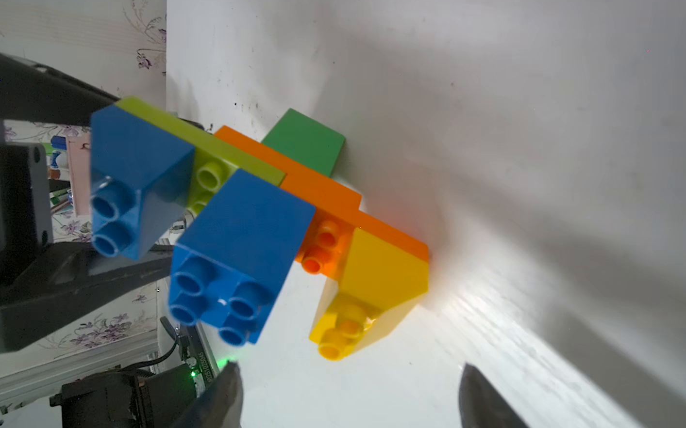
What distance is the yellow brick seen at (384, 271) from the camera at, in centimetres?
Its depth is about 11.4 cm.
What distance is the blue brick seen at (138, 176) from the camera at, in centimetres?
Its depth is about 10.2 cm.
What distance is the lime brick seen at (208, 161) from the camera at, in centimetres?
Its depth is about 11.9 cm.
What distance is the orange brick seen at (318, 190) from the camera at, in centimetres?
Its depth is about 12.4 cm.
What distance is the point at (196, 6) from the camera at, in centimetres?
Its depth is about 32.4 cm.
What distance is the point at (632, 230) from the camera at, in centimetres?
Its depth is about 8.3 cm.
